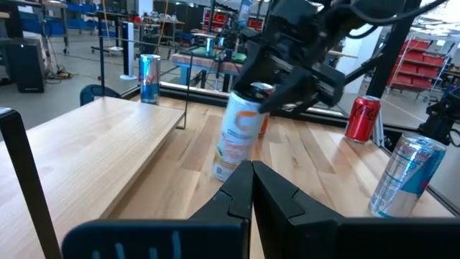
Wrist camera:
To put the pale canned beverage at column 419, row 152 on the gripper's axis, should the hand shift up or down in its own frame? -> Down.
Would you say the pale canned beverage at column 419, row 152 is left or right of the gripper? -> Right.
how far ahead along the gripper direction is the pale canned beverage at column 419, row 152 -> About 0.181 meters.
